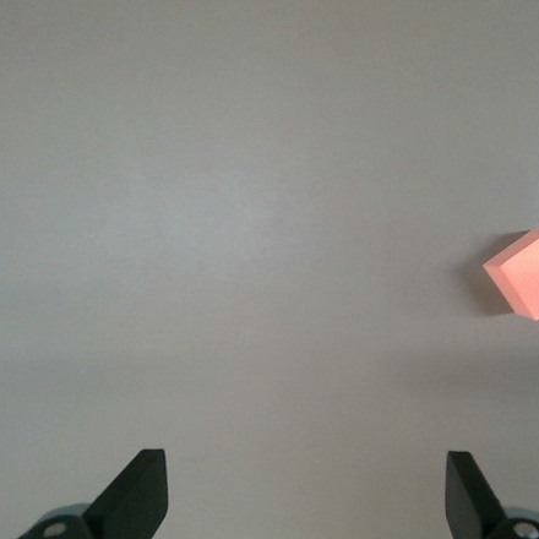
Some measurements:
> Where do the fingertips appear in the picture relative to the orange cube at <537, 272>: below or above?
below
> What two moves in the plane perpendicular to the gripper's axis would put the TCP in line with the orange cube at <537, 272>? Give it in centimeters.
right: 18.9; up: 6.3
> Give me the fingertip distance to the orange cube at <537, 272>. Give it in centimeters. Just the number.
33.0
